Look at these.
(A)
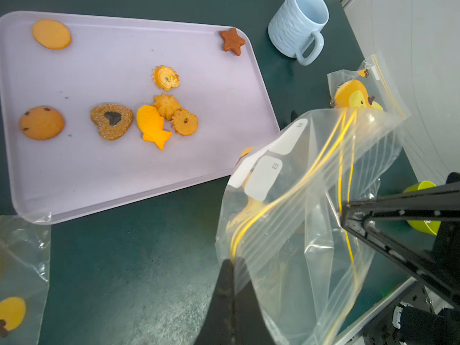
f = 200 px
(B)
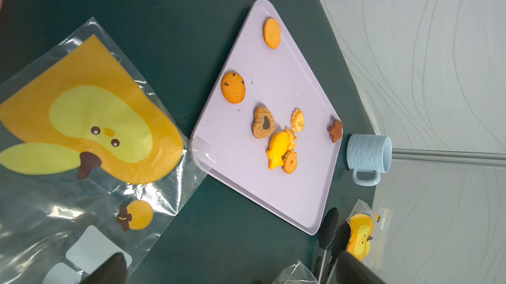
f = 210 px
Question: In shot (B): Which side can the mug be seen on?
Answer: right

